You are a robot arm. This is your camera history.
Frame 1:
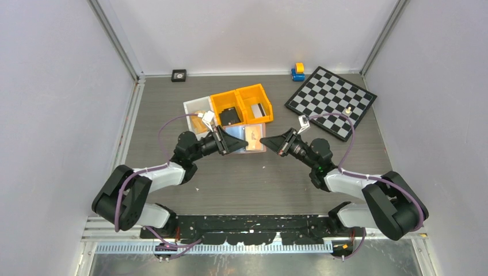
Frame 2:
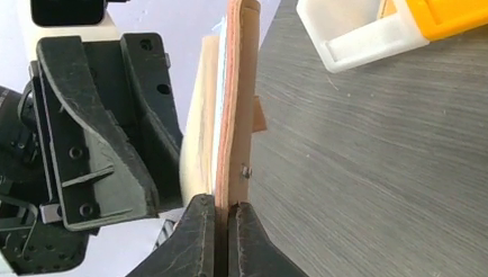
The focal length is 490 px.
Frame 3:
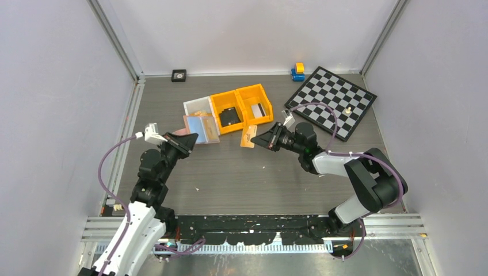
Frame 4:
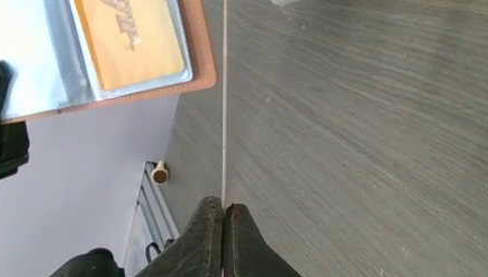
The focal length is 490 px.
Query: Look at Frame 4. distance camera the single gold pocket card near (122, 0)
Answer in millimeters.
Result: 256
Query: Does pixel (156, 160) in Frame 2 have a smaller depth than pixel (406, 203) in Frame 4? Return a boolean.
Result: True
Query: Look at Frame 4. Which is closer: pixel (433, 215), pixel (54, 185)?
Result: pixel (433, 215)
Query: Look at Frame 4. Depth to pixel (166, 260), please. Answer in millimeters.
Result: 92
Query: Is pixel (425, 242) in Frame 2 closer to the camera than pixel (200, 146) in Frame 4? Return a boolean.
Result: True
